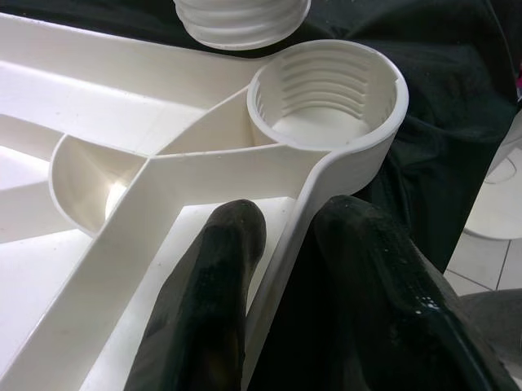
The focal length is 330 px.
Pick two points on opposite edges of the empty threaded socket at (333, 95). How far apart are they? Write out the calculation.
Actual size ≈ 5.7 cm
Opposite edges: (247, 95), (398, 95)
Size in the image = 398 - 247 = 151 px
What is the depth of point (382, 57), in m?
0.126
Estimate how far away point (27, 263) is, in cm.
13.2
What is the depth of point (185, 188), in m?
0.127
